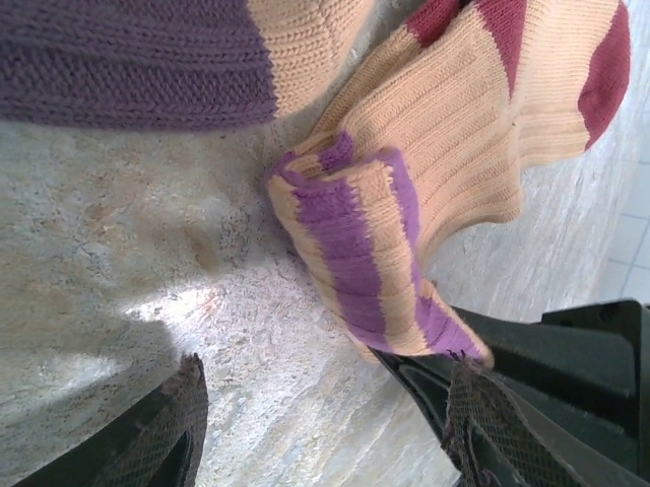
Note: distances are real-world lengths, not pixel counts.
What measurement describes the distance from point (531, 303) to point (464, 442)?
25.7 cm

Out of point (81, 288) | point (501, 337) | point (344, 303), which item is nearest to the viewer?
point (81, 288)

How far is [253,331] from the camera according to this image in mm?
114

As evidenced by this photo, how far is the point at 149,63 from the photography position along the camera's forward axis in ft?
0.199

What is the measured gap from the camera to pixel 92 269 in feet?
0.260

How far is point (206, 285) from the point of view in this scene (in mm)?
99

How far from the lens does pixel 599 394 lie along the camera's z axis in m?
0.123

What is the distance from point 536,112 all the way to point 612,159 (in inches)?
9.80

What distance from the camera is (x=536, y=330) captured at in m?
0.130

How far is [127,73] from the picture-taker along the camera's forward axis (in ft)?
0.199

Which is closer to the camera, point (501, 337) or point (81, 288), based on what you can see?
point (81, 288)

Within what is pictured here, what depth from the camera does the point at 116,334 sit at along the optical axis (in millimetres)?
86

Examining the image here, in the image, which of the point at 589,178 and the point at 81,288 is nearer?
the point at 81,288

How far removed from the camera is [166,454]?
0.072 m

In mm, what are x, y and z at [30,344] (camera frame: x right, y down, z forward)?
(-56, 19, 75)

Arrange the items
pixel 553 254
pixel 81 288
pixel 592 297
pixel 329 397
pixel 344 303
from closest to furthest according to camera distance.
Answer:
pixel 81 288 < pixel 344 303 < pixel 329 397 < pixel 553 254 < pixel 592 297

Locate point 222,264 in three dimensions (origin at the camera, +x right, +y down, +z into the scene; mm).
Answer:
(-25, 5, 101)

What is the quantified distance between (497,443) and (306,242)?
0.056 metres

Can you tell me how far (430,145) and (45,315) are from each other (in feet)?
0.358

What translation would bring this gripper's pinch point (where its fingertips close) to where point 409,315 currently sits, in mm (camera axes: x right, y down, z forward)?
(21, -15, 7)

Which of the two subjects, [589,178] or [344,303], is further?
[589,178]

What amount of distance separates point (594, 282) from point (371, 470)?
0.419 metres

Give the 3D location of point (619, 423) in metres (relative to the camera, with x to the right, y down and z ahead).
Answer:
(0.090, 0.054, 0.120)

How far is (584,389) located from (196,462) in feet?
0.382

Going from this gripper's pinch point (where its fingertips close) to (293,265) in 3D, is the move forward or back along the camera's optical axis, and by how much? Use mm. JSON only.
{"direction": "forward", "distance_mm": 22}

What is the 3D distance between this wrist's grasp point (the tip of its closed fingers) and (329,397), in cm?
5.9

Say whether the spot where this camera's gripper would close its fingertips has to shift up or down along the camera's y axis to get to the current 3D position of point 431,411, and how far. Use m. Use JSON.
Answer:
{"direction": "down", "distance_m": 0.028}
